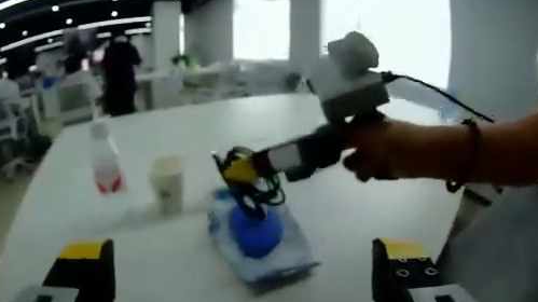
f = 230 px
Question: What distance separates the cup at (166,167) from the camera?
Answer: 392mm or so.

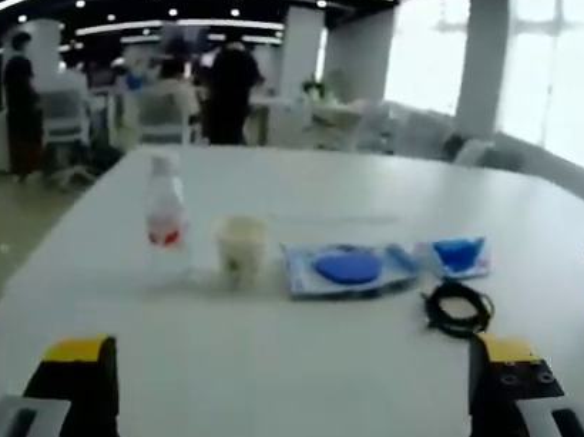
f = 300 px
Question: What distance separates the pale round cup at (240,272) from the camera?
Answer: 378mm or so.

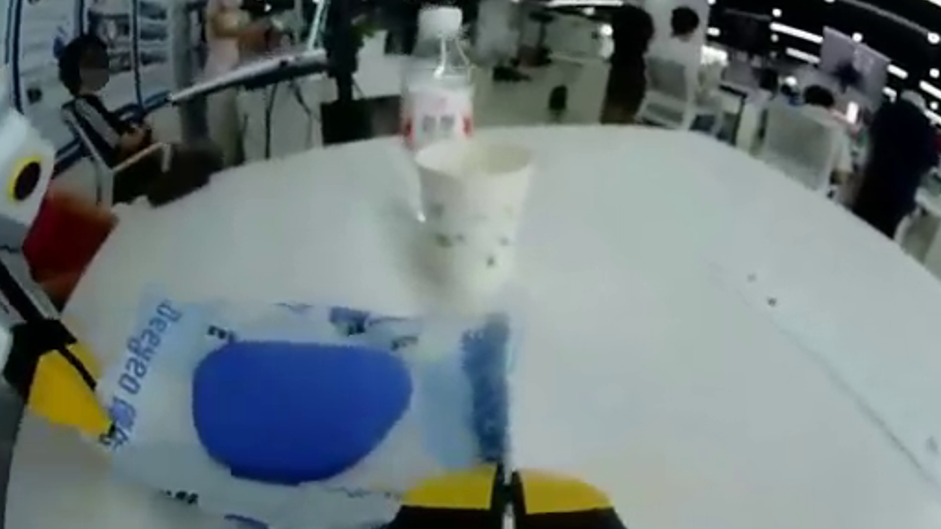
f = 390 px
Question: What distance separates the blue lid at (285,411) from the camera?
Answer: 145mm or so.

